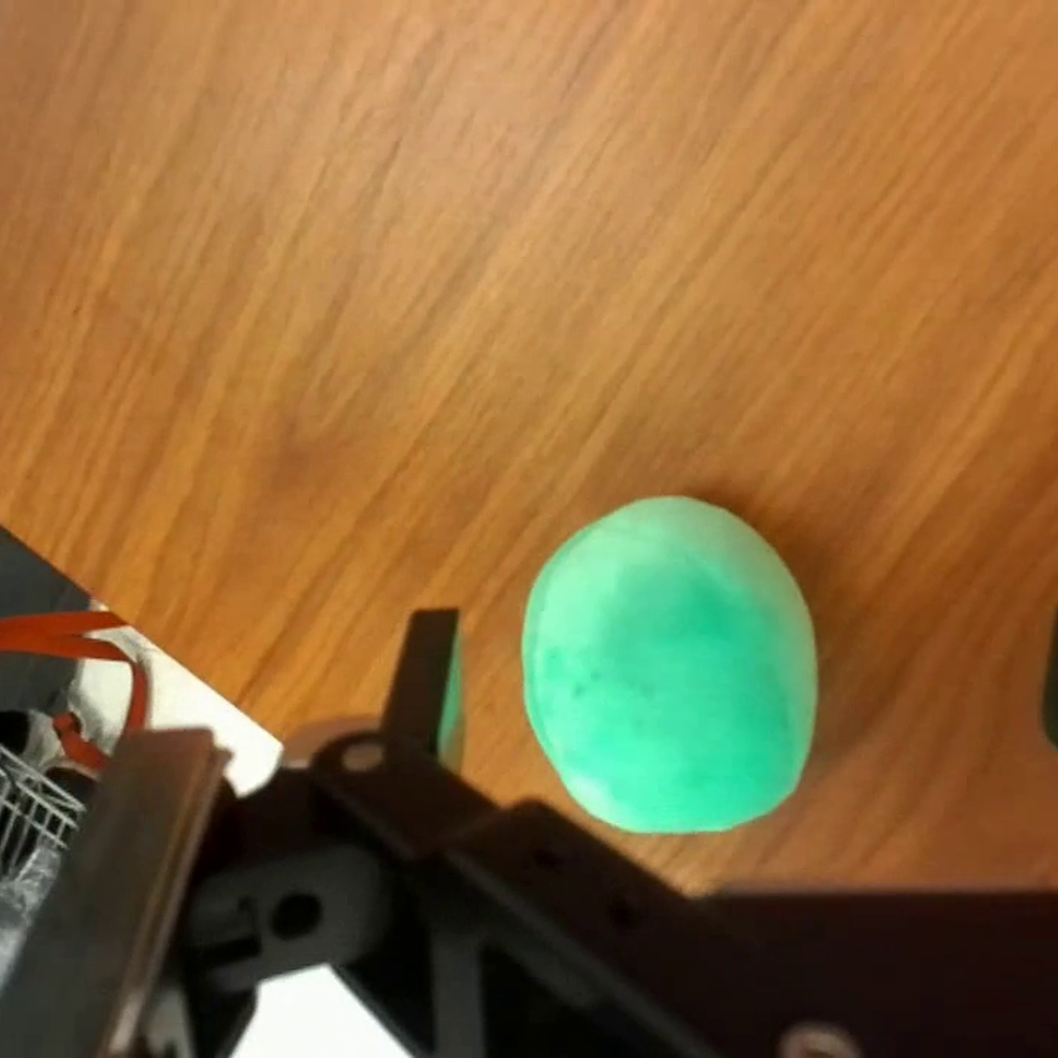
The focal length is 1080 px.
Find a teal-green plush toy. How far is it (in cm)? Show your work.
Pixel: (667, 634)
Opposite edges: (670, 497), (670, 832)
Span in the image = 832 - 497 = 335 px
Actual span: about 7.0 cm
Depth = focal length * actual span / span in the image = 1080 * 7.0 / 335 = 22.6 cm
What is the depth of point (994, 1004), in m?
0.09
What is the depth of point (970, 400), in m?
0.23
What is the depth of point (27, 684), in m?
1.16
